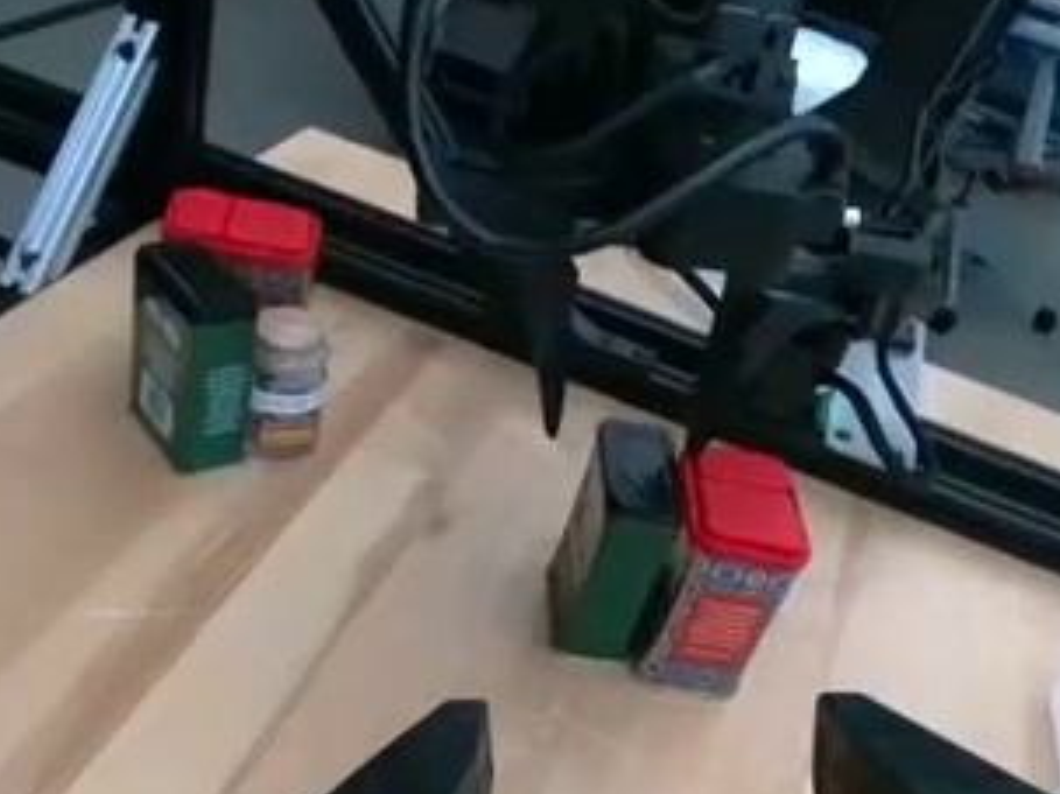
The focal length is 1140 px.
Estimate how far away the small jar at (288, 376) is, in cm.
49.6
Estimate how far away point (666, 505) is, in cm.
42.3
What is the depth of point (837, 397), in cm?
62.5
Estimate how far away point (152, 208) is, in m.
0.630
